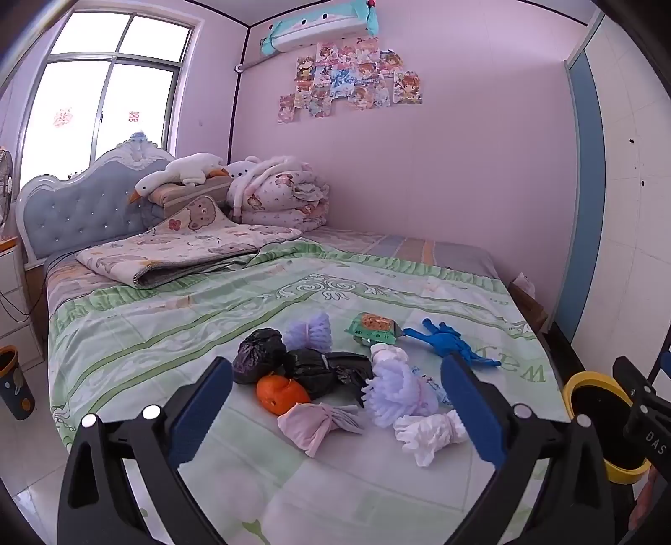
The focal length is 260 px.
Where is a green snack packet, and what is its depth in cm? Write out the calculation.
Location: (373, 329)
Endpoints: (363, 344), (386, 318)
Size in the image = sqrt((386 - 363)^2 + (344 - 318)^2) = 35 px
Real size ≈ 5.6 cm
Depth = focal length * real size / size in the image = 260 * 5.6 / 35 = 41.6 cm
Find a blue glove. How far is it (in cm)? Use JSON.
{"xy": [448, 342], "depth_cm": 36.0}
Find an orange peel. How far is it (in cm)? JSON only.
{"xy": [281, 394], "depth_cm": 24.4}
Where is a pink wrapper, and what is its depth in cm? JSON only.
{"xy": [315, 424], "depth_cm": 20.5}
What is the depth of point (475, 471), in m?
0.167
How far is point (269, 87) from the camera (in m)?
1.817
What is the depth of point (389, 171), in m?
1.643
